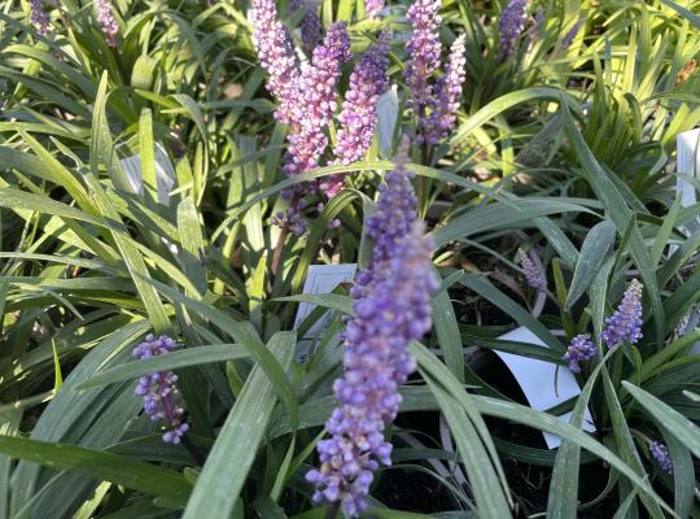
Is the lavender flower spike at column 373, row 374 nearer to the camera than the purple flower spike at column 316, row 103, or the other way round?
the lavender flower spike
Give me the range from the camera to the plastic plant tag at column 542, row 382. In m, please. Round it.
around 0.63 m
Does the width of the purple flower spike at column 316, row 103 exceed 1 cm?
yes
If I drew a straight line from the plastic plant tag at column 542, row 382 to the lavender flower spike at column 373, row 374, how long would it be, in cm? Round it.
around 26 cm
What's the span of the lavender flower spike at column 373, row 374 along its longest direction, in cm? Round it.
around 11 cm
